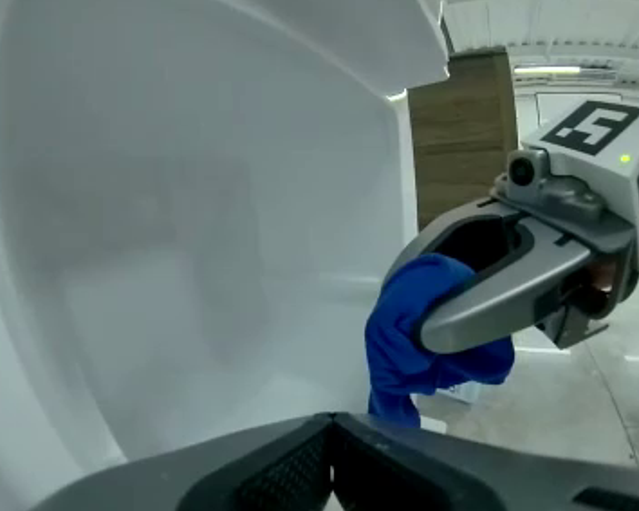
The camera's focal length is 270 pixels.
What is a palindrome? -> It is a word or phrase that reads the same forwards and backwards.
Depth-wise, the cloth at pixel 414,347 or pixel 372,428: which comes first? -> pixel 372,428
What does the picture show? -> A grey robot gripper holds a bunched blue cloth beside a large, smooth white surface, with another gripper's dark fingertips at the bottom edge.
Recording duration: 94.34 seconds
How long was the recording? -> 94.34 seconds
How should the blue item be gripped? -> Pinch a fold firmly between the fingers.
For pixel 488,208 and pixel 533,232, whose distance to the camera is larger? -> pixel 488,208
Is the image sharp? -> No, it looks somewhat soft and slightly blurry.
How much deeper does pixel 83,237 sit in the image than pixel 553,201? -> 30 millimeters
